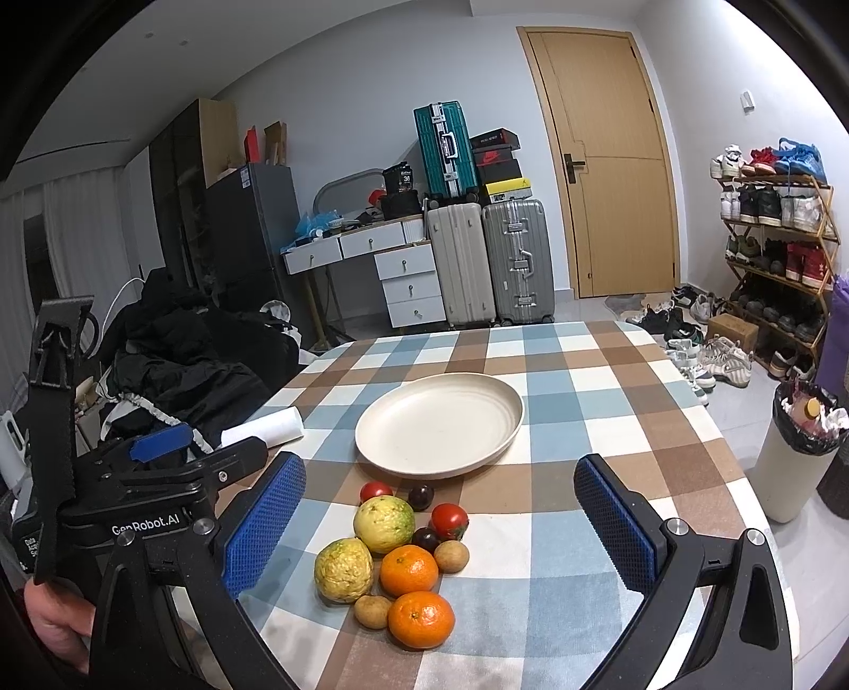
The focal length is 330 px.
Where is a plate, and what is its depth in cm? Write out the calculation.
Location: (443, 425)
Opposite edges: (356, 443), (524, 409)
Size in pixels = √((524 − 356)² + (443 − 409)²) = 171 px
Actual size ≈ 20.8 cm
Distance = focal length × actual size ÷ size in pixels = 330 × 20.8 ÷ 171 = 40.1 cm
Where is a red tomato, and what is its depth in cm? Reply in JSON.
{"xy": [449, 520], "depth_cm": 25.3}
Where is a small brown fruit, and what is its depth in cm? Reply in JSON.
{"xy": [452, 554], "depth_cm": 22.3}
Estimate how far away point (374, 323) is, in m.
2.696
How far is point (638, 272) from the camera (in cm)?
239.9
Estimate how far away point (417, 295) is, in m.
2.111
